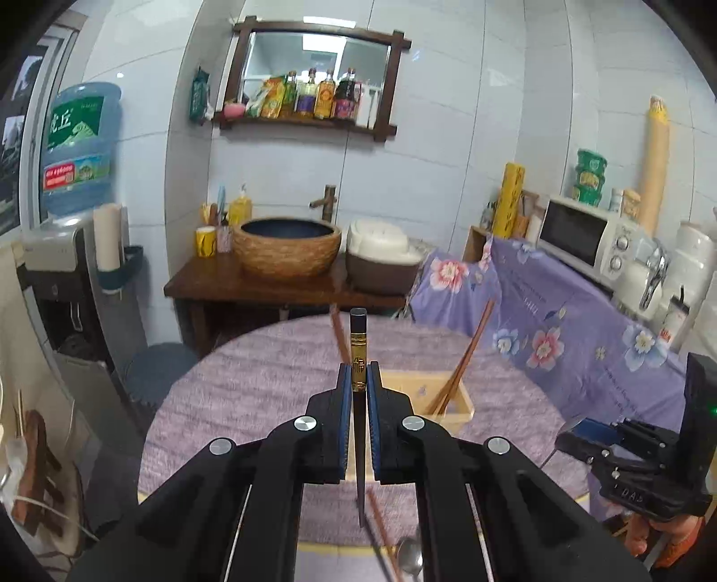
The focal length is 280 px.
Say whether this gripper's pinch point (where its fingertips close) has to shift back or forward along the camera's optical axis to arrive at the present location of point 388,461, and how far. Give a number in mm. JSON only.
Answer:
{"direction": "back", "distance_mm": 67}

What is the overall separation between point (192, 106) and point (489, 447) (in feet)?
3.435

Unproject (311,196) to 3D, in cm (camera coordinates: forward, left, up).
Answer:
(111.8, 20.8, 45.2)

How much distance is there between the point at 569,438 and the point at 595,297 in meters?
0.745

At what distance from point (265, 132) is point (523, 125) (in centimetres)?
128.9

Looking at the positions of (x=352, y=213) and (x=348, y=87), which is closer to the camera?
(x=348, y=87)

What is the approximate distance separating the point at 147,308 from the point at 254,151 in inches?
29.95

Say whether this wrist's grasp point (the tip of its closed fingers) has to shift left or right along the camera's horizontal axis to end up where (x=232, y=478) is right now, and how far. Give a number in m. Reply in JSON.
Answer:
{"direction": "left", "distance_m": 0.032}

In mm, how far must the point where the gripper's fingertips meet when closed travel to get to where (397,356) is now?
476

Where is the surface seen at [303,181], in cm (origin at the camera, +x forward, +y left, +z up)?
(108.1, 23.8, 50.9)

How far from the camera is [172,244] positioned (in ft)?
2.482

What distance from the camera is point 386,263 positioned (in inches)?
30.83

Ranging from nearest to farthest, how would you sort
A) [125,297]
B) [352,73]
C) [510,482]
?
[510,482] → [125,297] → [352,73]

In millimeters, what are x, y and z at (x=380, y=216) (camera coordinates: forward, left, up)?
(1218, -95, 384)

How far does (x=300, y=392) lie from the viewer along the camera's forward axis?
460mm

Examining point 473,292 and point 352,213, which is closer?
point 473,292

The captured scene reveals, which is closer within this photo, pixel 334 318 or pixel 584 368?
pixel 334 318

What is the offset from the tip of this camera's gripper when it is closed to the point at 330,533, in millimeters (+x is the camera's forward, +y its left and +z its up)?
(115, 36, -250)

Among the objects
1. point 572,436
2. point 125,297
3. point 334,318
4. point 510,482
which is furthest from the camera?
point 125,297

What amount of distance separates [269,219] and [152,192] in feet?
1.605

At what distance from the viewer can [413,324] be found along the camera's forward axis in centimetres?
71.6

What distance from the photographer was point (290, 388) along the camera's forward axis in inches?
18.23

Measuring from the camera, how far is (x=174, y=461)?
276mm

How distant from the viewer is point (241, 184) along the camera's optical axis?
1.027m

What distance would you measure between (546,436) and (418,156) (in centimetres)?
116.8

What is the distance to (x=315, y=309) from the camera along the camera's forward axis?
1024mm

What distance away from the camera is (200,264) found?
2.921ft
